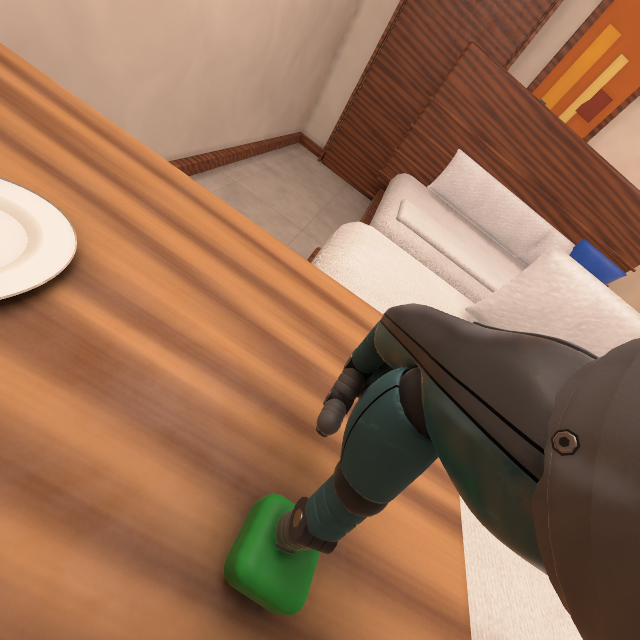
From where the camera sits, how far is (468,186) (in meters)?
2.272

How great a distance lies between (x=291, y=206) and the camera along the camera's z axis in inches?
84.69

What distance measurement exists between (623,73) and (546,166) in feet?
2.515

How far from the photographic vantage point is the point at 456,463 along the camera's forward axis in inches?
2.52

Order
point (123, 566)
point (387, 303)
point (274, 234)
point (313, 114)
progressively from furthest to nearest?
point (313, 114) > point (274, 234) > point (387, 303) > point (123, 566)

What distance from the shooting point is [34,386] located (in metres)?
0.149

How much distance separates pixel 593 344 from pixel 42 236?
1.417 m

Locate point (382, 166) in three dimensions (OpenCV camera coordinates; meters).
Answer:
(0.659, -1.620, 2.990)

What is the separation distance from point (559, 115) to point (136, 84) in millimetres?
3156

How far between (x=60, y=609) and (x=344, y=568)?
13.6 cm

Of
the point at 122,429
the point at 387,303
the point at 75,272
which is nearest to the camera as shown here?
the point at 122,429

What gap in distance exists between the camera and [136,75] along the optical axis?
1085 mm

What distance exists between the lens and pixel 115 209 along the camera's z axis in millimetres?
249

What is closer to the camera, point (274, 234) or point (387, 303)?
point (387, 303)

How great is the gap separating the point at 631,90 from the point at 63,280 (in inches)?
147.62

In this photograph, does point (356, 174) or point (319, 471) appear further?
point (356, 174)

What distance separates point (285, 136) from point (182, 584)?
329.0cm

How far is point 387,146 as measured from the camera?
9.429ft

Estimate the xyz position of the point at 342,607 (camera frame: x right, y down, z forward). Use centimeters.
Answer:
(1.3, 16.2, 15.9)

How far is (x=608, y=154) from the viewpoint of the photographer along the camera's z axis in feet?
8.420

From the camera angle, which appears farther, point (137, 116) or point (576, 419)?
point (137, 116)

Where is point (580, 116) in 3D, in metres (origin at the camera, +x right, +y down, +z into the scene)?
(2.187, -1.709, 2.379)

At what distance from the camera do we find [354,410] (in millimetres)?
99
